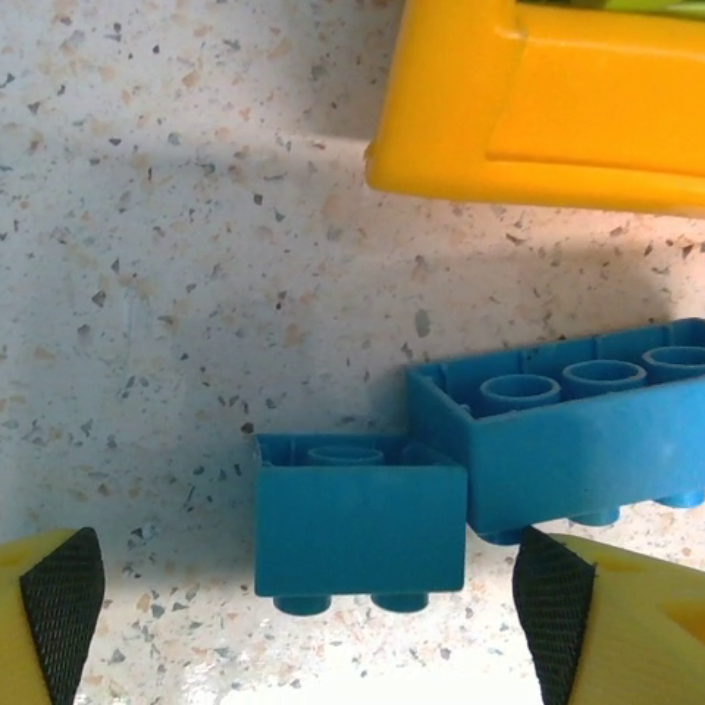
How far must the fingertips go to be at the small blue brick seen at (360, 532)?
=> 1.4 centimeters.
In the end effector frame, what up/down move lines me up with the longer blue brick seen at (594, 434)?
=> 2.2 centimeters up.
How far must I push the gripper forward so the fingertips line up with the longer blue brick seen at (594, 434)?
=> 0.6 centimeters.
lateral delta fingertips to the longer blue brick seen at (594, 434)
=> 4.4 centimeters right.
